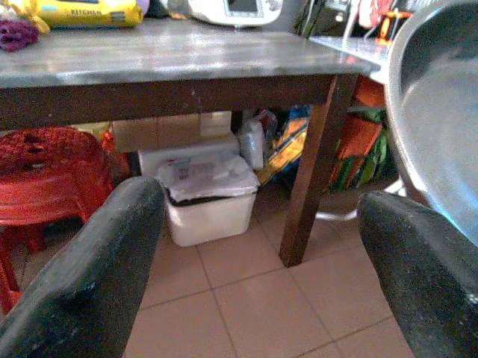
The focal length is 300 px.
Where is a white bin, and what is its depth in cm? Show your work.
Location: (196, 224)
Opposite edges: (168, 221), (249, 219)
Span in pixels = √((249 - 168)² + (221 - 219)²) = 81 px
Actual span ≈ 28.7 cm
Distance from the camera = focal length × actual span / span in pixels = 300 × 28.7 / 81 = 106.3 cm
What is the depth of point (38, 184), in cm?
63.1
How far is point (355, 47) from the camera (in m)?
0.76
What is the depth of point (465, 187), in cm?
13.5
